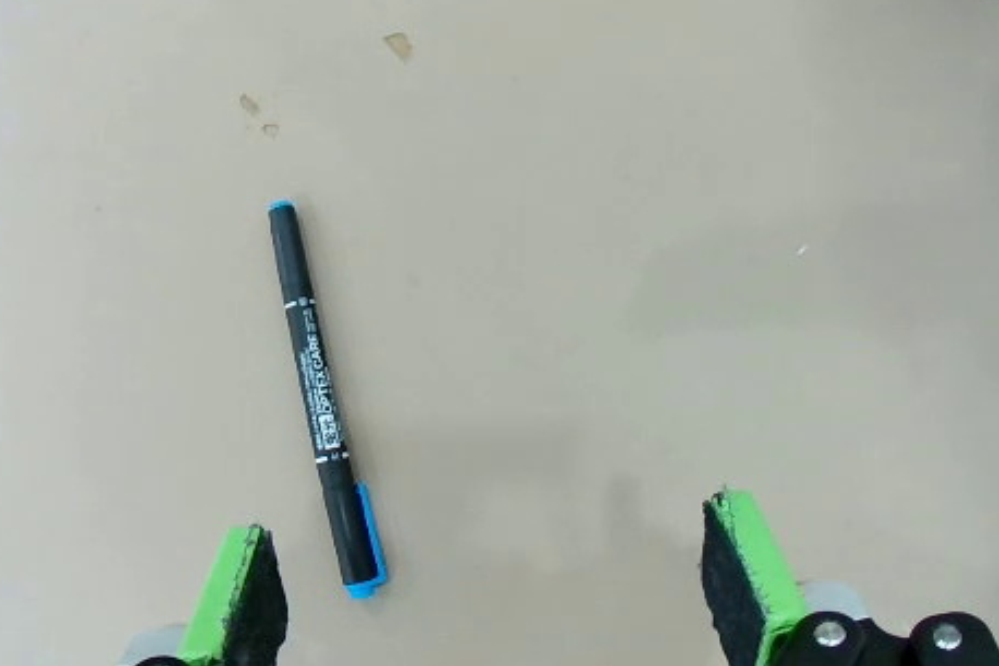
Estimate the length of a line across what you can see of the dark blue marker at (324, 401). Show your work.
Physical span: about 13.2 cm
Edges: (279, 201), (369, 595)
Apparent span = sqrt((369 - 279)^2 + (595 - 201)^2) = 404 px
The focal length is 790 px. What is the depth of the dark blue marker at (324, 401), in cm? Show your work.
Distance = focal length * physical span / apparent span = 790 * 13.2 / 404 = 25.8 cm
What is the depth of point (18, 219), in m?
0.287
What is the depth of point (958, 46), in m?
0.232
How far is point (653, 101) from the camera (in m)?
0.249
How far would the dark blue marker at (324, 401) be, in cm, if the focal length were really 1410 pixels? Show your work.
Distance = focal length * physical span / apparent span = 1410 * 13.2 / 404 = 46.1 cm
